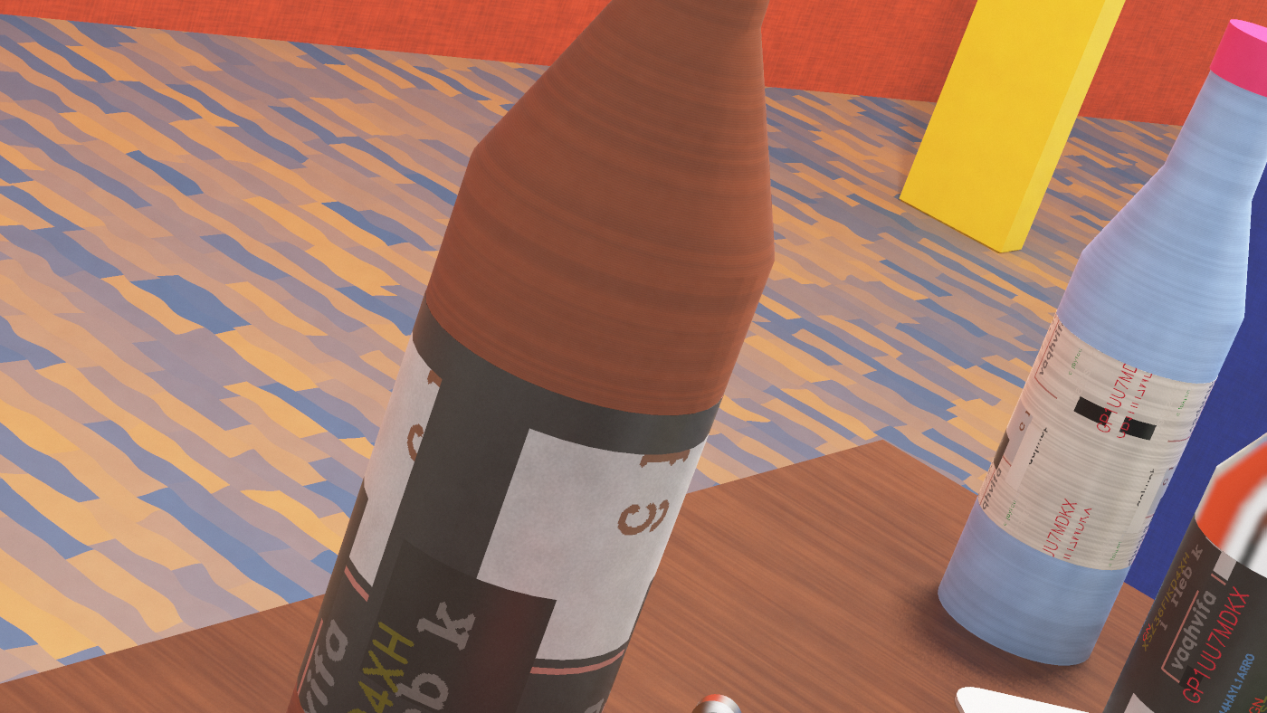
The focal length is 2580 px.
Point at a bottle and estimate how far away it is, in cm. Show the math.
Location: (1119, 383)
Opposite edges: (1059, 304), (1217, 376)
Apparent size = √((1217 - 1059)² + (376 - 304)²) = 174 px
Physical size ≈ 5.9 cm
Distance from the camera = focal length × physical size / apparent size = 2580 × 5.9 / 174 = 87.5 cm
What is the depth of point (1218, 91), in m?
0.86
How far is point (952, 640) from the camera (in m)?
0.91
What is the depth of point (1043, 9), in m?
3.92
